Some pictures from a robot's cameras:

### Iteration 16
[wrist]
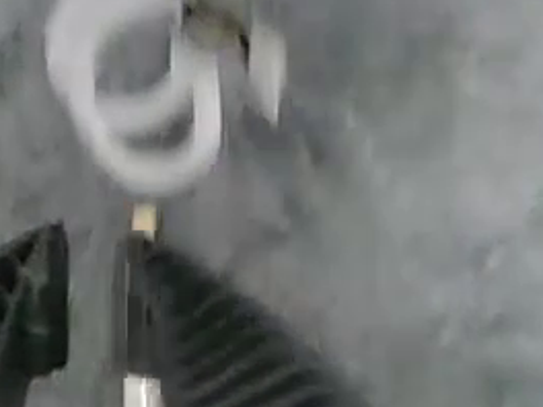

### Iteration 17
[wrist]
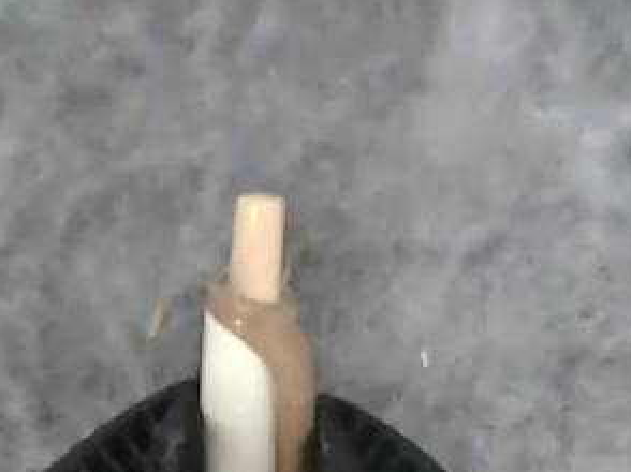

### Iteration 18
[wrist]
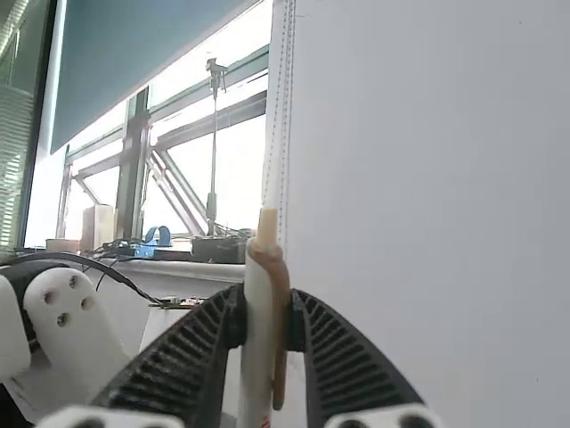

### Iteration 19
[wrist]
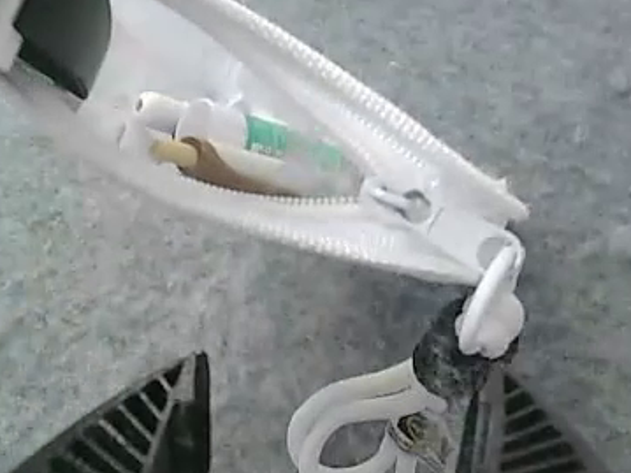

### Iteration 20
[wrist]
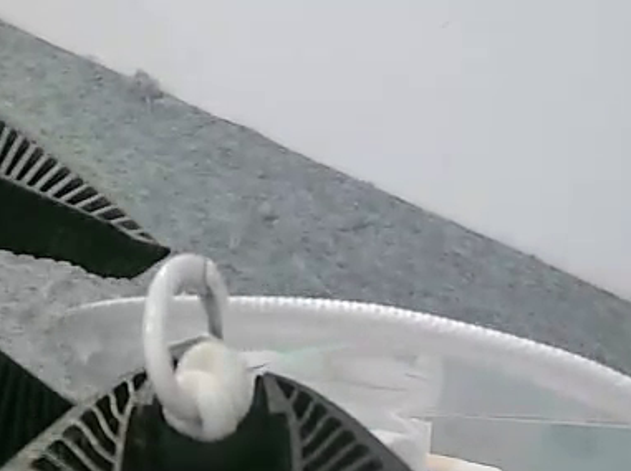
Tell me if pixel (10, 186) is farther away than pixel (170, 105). no
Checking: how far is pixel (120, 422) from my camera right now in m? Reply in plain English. Pixel (120, 422) is at a depth of 0.112 m.
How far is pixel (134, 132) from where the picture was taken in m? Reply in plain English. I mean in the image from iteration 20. The z-distance from the camera to pixel (134, 132) is 0.523 m.
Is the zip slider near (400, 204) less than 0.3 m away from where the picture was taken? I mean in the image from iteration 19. yes
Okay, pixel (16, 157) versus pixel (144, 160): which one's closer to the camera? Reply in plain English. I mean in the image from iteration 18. Between pixel (16, 157) and pixel (144, 160), the lens is nearest to pixel (144, 160).
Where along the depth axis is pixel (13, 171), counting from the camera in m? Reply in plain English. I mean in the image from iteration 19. Judging by eye, pixel (13, 171) is 0.356 m from the camera.
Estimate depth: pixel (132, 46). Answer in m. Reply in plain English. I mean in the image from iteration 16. From where the picture was taken, pixel (132, 46) is about 0.235 m away.
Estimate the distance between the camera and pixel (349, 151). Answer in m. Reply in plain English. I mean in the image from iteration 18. The picture puts pixel (349, 151) at a depth of 0.620 m.
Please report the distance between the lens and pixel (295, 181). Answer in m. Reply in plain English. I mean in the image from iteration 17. The distance between the lens and pixel (295, 181) is 0.115 m.
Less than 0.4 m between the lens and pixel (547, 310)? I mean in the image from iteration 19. yes
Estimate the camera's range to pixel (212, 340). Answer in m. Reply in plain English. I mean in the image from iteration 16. The estimated depth of pixel (212, 340) from the camera is 0.112 m.
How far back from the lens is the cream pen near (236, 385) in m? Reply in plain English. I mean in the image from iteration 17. The picture puts the cream pen near (236, 385) at a depth of 0.117 m.
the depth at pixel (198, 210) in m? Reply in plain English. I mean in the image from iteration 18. Pixel (198, 210) is at a depth of 1.355 m.
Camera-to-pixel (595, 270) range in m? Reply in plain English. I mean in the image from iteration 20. The range from the camera to pixel (595, 270) is 0.492 m.
